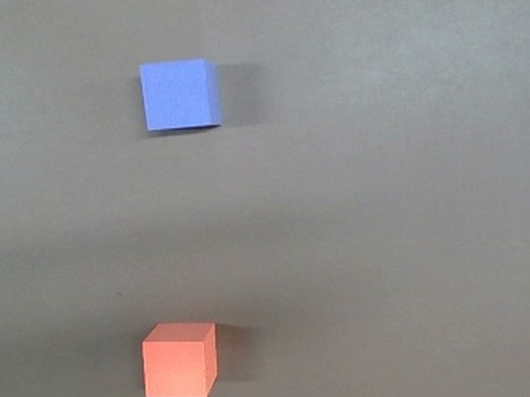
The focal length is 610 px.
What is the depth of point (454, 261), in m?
0.644
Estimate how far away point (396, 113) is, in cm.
61.7
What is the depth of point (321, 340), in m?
0.666
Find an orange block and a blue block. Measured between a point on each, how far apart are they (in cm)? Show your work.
Orange block: at (177, 348), depth ≈ 61.0 cm
Blue block: at (177, 87), depth ≈ 56.5 cm
Gap in the image plane ≈ 25.0 cm
Depth gap = 61.0 - 56.5 = 4.5 cm
Straight-line distance = sqrt(gap in the image plane^2 + depth gap^2) = sqrt(25.0^2 + 4.5^2) = 25.4 cm
